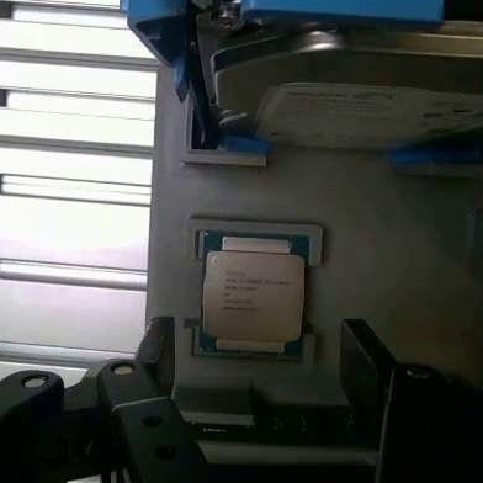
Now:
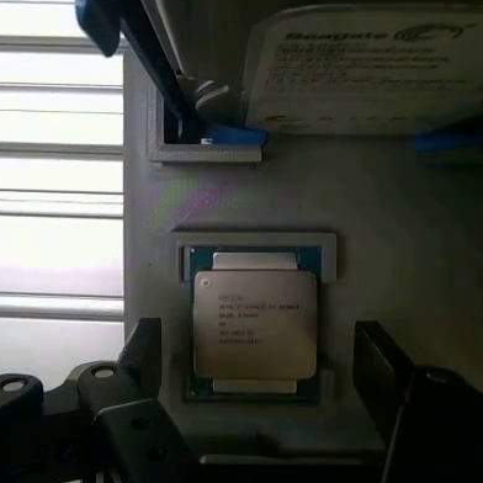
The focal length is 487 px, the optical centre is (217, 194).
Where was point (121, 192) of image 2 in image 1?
[149, 185]
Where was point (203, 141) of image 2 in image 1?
[219, 147]
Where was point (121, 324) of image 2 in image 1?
[144, 293]
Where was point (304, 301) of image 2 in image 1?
[294, 278]
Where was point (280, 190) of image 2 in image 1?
[278, 189]
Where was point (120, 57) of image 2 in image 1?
[154, 74]
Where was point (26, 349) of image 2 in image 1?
[64, 310]
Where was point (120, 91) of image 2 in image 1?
[152, 102]
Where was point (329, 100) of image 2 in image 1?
[317, 124]
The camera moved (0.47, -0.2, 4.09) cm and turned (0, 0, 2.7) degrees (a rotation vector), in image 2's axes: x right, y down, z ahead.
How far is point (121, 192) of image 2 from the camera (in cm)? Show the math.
Same point in image 1: (149, 185)
Lens distortion: small
With the camera's turn undone = (149, 185) rotated by (0, 0, -2.7) degrees = (149, 188)
Disparity in x = 149 − 121 = 28 px
Pixels from centre = 149 − 217 = -68 px
Depth = (focal length × move right − pixels from centre × move ahead) ÷ disparity = (487 × 0.47 − (-68) × 4.09) ÷ 28 = (228.89 − (-278.12)) ÷ 28 = 507.01 ÷ 28 = 18.1 cm
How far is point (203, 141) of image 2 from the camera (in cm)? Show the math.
Same point in image 1: (219, 147)
Lens distortion: small
With the camera's turn undone = (219, 147) rotated by (0, 0, -2.7) degrees = (217, 147)
Disparity in x = 217 − 203 = 14 px
Pixels from centre = 217 − 217 = 0 px
Depth = (focal length × move right − pixels from centre × move ahead) ÷ disparity = (487 × 0.47 − 0 × 4.09) ÷ 14 = (228.89 − 0) ÷ 14 = 228.89 ÷ 14 = 16.3 cm
